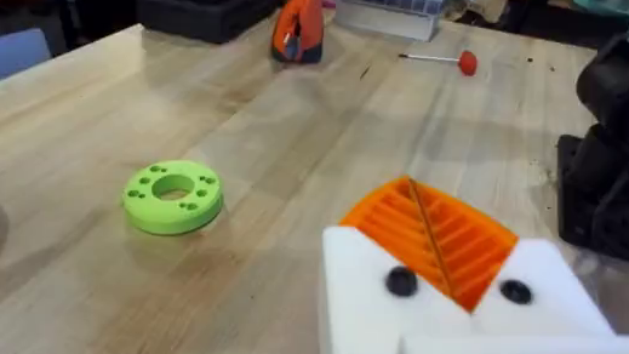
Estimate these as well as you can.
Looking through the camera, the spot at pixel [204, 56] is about 27.0 inches away.
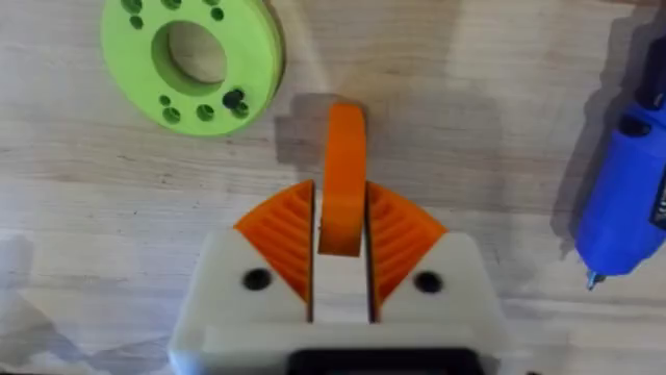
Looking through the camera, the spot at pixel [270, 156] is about 9.6 inches away.
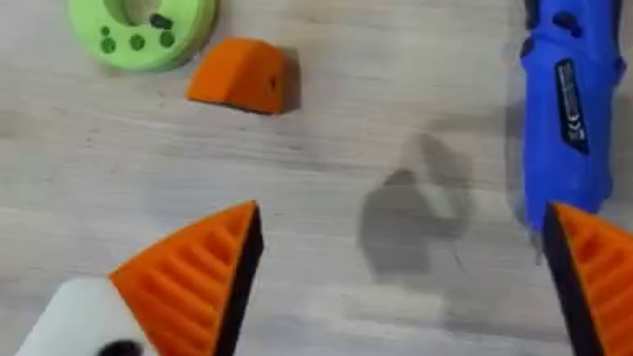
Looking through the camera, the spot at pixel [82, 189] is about 16.5 inches away.
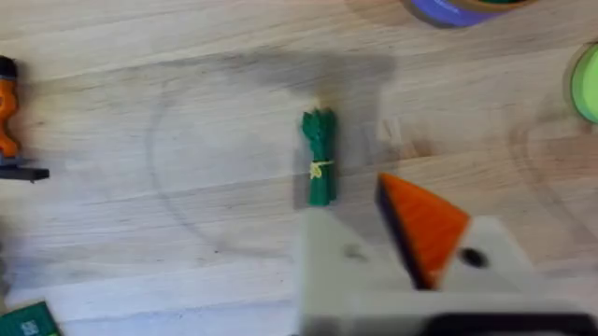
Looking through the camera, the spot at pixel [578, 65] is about 13.3 inches away.
